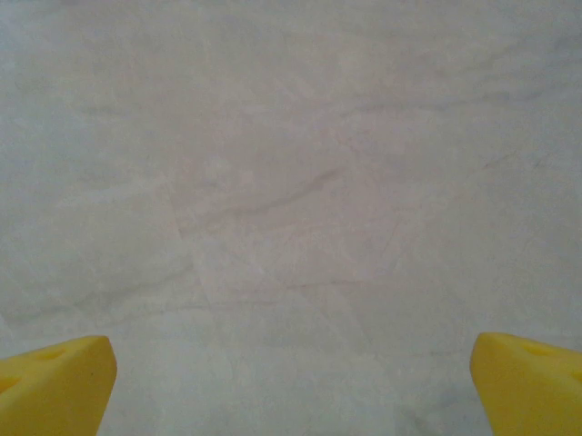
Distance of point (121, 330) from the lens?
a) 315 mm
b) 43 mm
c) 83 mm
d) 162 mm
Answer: d) 162 mm
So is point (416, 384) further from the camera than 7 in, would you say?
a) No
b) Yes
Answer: a) No
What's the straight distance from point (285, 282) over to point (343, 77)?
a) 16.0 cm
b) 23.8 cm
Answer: a) 16.0 cm
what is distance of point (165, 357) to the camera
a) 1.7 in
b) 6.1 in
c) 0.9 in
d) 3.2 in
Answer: b) 6.1 in
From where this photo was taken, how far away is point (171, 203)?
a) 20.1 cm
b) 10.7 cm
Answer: a) 20.1 cm
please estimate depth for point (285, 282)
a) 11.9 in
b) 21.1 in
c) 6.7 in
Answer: c) 6.7 in
